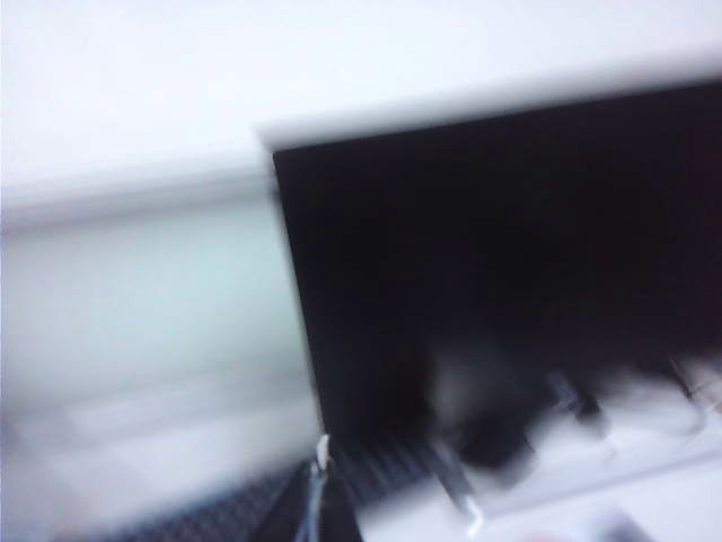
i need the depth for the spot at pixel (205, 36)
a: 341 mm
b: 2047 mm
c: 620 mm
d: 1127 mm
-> c
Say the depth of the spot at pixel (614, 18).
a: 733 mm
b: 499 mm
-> a
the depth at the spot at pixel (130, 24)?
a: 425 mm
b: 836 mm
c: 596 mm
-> c
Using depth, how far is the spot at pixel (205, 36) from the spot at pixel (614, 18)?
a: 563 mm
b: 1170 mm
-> a
